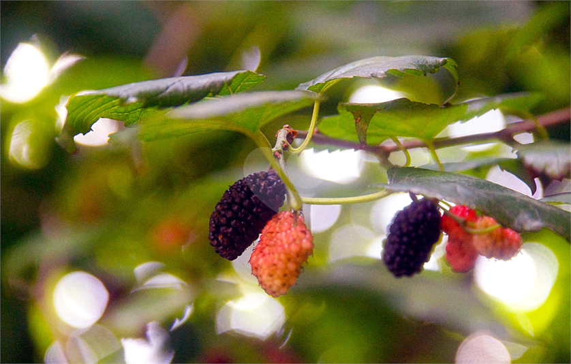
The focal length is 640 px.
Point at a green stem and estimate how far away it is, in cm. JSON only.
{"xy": [347, 199], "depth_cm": 14.6}
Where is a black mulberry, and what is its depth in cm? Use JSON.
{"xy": [244, 212], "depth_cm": 14.9}
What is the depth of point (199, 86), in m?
0.128
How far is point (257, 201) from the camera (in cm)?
15.1
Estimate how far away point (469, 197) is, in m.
0.130
